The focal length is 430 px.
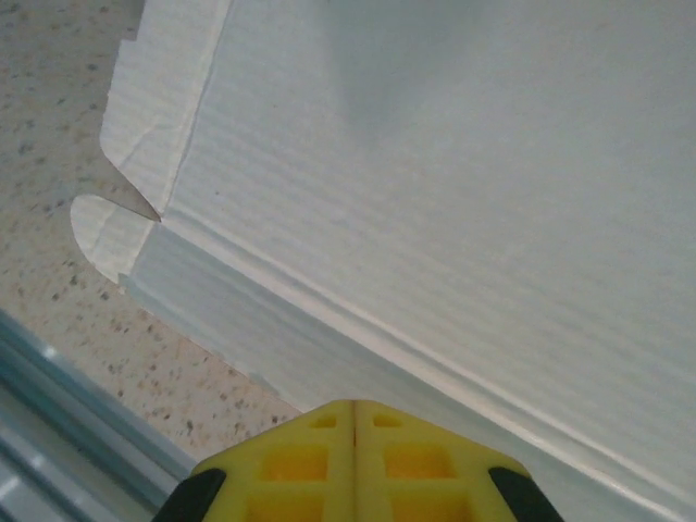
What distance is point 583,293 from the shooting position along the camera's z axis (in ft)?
0.346

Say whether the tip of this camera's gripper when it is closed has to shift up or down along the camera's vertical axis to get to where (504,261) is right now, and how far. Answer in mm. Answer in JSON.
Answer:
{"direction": "up", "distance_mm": 36}

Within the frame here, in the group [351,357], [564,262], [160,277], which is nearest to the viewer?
[564,262]

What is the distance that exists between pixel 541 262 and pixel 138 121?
0.455 ft

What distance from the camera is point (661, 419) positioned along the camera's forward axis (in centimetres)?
10.2

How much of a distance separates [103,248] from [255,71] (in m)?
0.087

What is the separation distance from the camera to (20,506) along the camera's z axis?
18.5 centimetres

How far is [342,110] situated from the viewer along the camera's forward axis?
0.123m

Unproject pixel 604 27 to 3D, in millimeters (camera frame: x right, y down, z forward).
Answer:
(60, -56, 100)

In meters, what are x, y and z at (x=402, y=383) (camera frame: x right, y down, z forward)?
(0.015, 0.034, 0.123)

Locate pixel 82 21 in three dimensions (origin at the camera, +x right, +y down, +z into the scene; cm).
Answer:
(-9.8, -8.9, 15.4)

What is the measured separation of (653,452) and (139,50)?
0.639 ft

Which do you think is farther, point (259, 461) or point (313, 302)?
point (313, 302)

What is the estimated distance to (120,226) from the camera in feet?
0.508

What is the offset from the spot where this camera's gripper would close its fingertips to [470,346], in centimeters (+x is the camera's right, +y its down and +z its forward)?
(3.1, -1.3, 2.3)

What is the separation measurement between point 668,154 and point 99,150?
0.580 feet

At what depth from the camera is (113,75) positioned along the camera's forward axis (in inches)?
5.94

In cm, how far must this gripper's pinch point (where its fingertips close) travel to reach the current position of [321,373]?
4.0

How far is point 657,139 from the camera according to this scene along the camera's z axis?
0.321 feet

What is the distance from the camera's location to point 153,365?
154 millimetres

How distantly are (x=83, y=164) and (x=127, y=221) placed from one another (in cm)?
3.0

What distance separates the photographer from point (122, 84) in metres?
0.150

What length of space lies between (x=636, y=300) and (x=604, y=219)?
2.1 centimetres

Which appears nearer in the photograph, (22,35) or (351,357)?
(351,357)

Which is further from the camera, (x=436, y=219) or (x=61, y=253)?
(x=61, y=253)

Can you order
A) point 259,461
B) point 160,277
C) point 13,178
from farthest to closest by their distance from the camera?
point 13,178 → point 160,277 → point 259,461

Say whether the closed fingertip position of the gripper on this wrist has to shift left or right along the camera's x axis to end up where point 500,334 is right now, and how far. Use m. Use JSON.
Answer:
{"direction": "right", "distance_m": 0.039}
